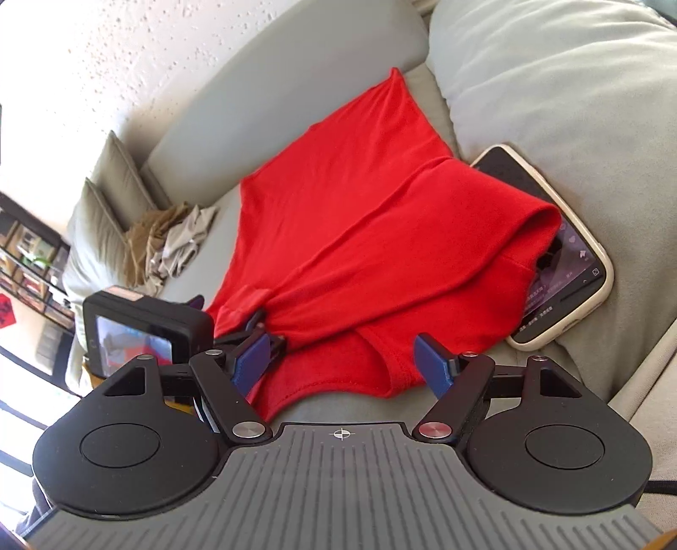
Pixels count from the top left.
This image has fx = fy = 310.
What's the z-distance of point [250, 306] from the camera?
approximately 33.4 cm
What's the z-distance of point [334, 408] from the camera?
approximately 21.6 cm
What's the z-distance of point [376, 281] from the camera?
approximately 25.3 cm
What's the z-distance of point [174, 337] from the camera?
approximately 15.2 cm
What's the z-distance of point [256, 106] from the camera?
approximately 61.9 cm
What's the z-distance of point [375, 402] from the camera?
approximately 20.1 cm
